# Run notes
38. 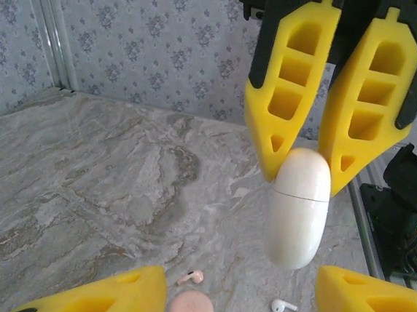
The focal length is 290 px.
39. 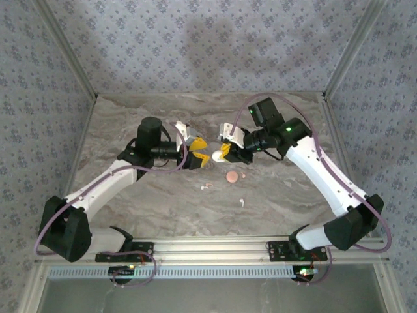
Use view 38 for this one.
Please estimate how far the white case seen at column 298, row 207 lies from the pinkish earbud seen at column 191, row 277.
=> 29.3 cm
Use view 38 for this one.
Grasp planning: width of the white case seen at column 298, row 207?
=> 2.0 cm
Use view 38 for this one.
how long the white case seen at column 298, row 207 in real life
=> 4.5 cm
